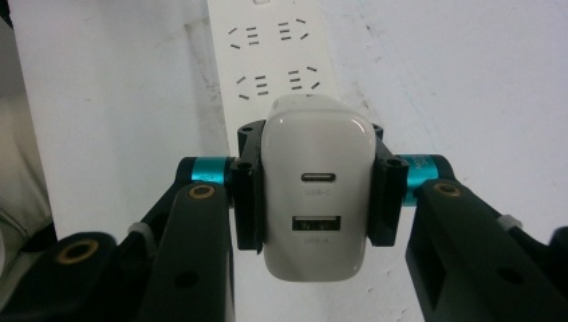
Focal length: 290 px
- So how far away from us is the spot at (170,149) in this picture in centimetres?
- Around 23.3 centimetres
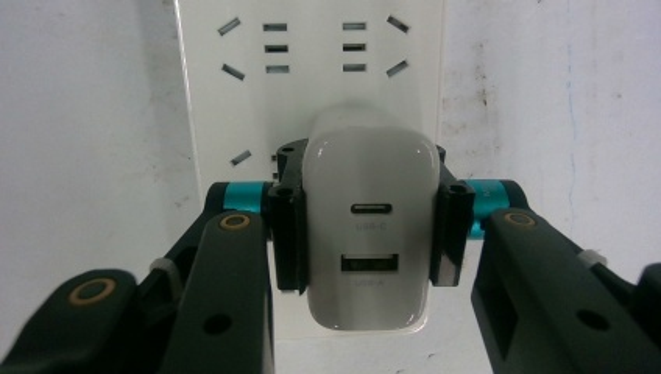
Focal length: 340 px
- So how far away from us is the spot at (638,234) in this picture in centimetres?
- Around 16.8 centimetres
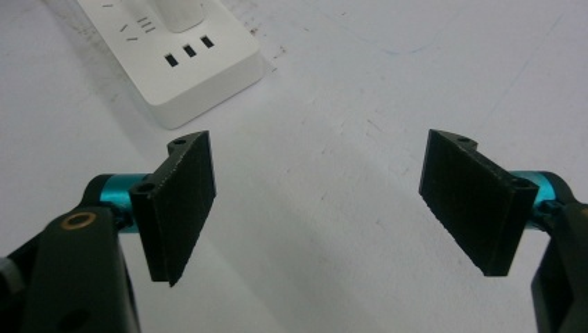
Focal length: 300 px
- So how far away from us is the spot at (76,104) in this picture in centimetres?
- Around 22.1 centimetres
